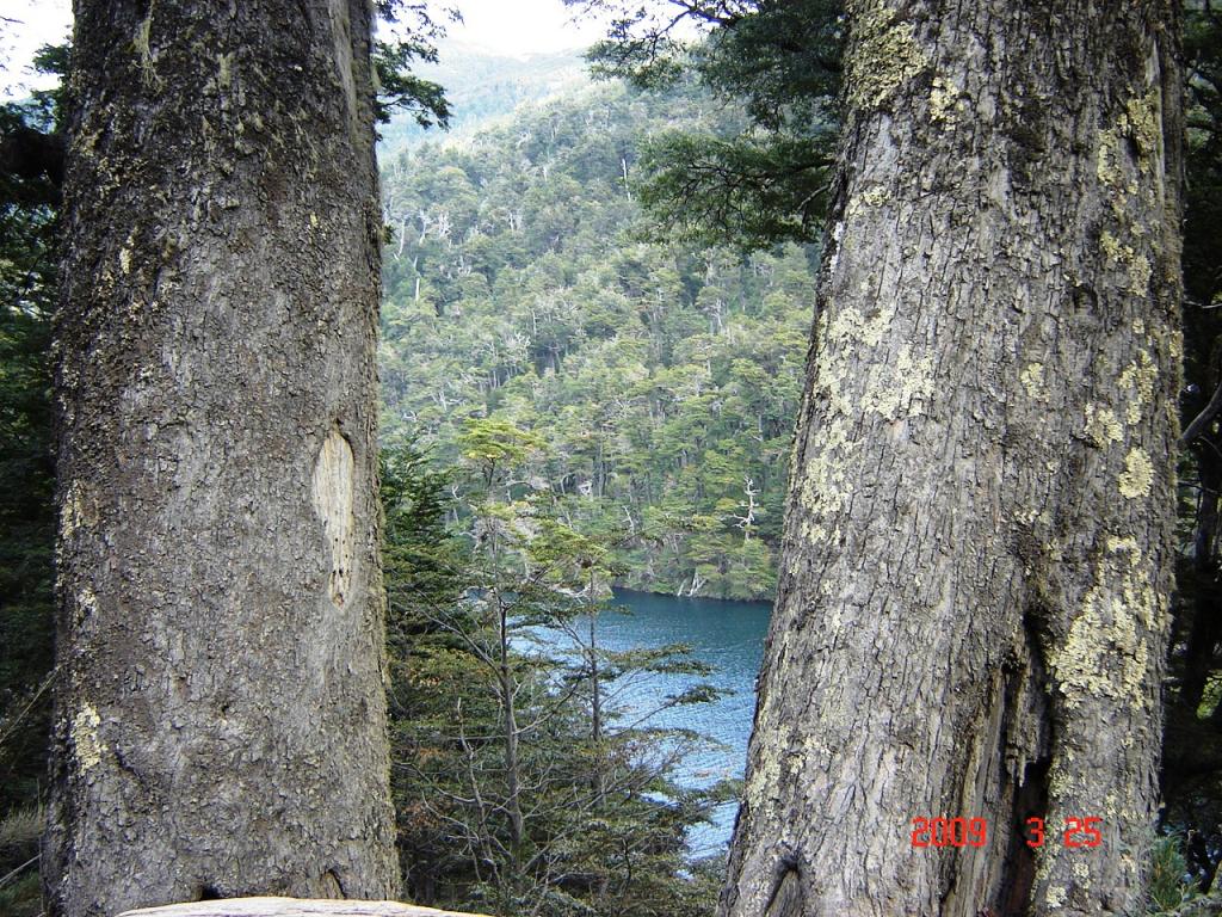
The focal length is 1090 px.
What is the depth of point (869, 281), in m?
2.034
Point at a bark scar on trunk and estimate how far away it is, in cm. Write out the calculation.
Pixel: (337, 508)
Opposite edges: (333, 428), (340, 607)
Apparent size = sqrt((340 - 333)^2 + (607 - 428)^2) = 179 px
Actual size ≈ 42.0 cm
Distance from the camera = focal length * actual size / apparent size = 1090 * 42.0 / 179 = 255.8 cm
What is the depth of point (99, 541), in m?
2.358
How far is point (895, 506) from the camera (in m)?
1.954
